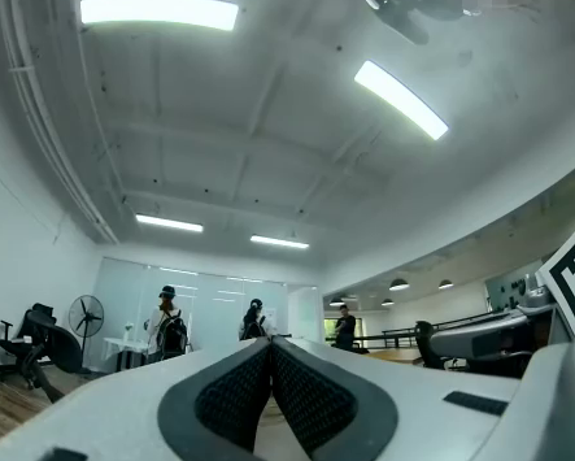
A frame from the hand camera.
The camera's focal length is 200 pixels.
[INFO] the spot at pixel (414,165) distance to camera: 3.2m
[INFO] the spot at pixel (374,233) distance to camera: 3.9m
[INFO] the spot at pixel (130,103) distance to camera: 2.0m
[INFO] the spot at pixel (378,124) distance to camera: 2.7m
